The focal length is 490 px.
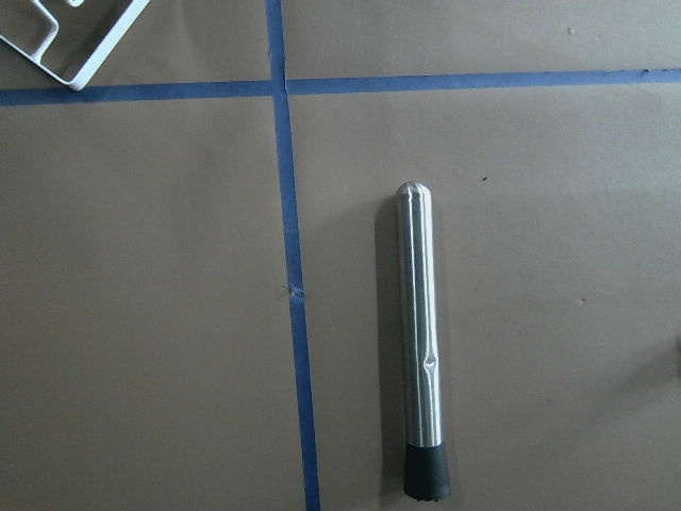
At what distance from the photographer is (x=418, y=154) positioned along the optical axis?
1.108 ft

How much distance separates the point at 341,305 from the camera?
33.5 centimetres

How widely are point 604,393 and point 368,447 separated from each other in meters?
0.181

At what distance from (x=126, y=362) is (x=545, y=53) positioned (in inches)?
13.86

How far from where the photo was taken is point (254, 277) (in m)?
0.326

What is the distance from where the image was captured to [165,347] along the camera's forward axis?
0.320m

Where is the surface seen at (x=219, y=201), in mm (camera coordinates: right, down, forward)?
(-78, -37, 320)

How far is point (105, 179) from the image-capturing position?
0.310 metres

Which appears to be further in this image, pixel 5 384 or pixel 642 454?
pixel 642 454

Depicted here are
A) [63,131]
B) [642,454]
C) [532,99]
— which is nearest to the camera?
[63,131]

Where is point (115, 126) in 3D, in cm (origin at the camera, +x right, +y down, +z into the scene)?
(-14.1, -8.3, 30.9)

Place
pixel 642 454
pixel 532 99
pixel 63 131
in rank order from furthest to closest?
pixel 642 454 > pixel 532 99 > pixel 63 131

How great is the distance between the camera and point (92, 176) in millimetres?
308

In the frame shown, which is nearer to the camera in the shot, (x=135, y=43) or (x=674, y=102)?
(x=135, y=43)

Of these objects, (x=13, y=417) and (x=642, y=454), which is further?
(x=642, y=454)

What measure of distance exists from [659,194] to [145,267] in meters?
0.367

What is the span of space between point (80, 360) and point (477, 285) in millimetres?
267

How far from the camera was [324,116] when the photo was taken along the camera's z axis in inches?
12.88

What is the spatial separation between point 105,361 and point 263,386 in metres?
0.101

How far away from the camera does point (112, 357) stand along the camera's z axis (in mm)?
315

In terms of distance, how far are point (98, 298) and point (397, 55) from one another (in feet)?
0.823

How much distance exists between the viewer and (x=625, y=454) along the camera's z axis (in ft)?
1.218

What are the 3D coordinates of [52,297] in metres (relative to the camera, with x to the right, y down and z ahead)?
(-0.180, 0.024, 0.309)
